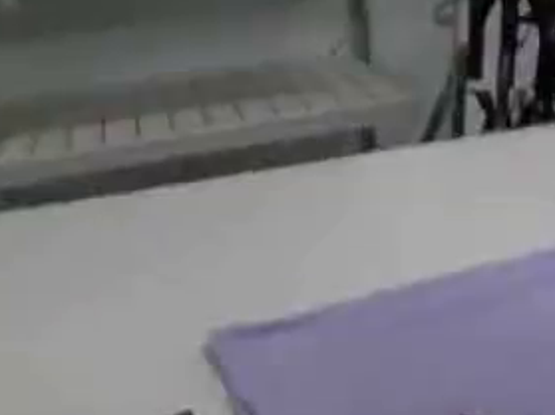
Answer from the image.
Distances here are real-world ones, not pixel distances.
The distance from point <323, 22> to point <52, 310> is 4 ft.
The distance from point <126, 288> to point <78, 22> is 3 ft.
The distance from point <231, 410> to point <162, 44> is 4 ft.
